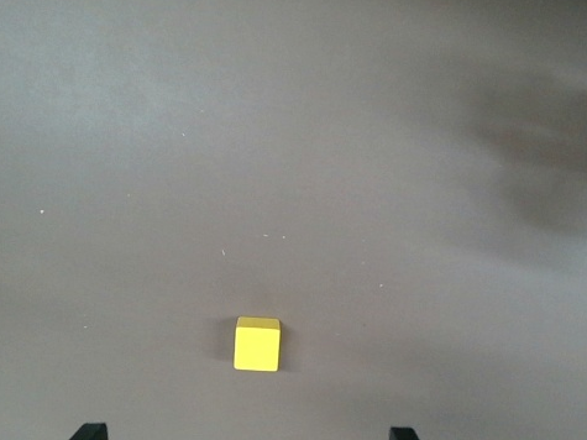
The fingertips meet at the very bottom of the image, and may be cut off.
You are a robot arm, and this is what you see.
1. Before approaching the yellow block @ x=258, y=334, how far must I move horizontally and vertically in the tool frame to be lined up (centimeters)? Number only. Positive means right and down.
(-1.5, 6.1)
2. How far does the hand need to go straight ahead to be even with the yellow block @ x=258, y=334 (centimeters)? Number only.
37.2
